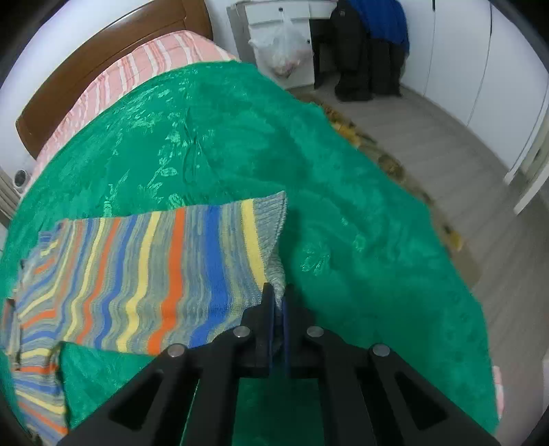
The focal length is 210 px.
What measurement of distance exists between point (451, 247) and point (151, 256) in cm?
88.6

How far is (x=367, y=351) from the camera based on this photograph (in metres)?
0.066

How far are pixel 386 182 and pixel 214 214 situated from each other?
16.9 centimetres

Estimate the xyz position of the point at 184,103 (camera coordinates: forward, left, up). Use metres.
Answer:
(0.284, 0.161, 0.229)

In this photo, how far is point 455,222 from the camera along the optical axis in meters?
0.683

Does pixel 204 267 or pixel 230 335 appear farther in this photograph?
pixel 204 267

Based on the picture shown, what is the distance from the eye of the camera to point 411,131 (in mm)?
1028

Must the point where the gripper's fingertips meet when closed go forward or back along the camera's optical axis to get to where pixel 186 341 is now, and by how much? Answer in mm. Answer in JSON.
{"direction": "back", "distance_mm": 23}

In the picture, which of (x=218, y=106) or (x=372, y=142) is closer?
(x=218, y=106)

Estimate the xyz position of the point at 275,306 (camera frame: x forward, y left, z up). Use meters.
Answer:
(0.102, 0.001, -0.036)

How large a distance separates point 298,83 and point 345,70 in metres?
0.368

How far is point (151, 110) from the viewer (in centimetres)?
30.2

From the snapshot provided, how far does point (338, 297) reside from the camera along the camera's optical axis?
0.392 ft

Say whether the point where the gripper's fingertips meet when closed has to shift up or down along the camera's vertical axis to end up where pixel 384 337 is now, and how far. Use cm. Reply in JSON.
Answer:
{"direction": "down", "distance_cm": 2.7}

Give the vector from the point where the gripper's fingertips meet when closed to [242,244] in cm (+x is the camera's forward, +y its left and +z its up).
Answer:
(0.7, 2.4, 3.1)

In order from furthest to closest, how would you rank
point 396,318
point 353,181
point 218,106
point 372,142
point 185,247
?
point 372,142 → point 218,106 → point 353,181 → point 185,247 → point 396,318

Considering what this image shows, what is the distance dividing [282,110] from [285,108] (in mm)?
12

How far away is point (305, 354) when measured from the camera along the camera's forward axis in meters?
0.068

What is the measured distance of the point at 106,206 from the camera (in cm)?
18.2

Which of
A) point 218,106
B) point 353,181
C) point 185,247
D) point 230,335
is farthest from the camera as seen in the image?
point 218,106

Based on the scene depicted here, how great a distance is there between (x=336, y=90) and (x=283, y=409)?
167.2 centimetres

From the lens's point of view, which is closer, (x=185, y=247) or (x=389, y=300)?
(x=389, y=300)

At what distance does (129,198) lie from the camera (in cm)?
17.9

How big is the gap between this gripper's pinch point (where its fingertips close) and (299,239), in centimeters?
3.9

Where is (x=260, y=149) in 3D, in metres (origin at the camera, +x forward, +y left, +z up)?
(0.194, 0.016, 0.084)

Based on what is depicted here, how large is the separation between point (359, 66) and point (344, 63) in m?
0.116

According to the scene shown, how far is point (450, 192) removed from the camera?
764 millimetres
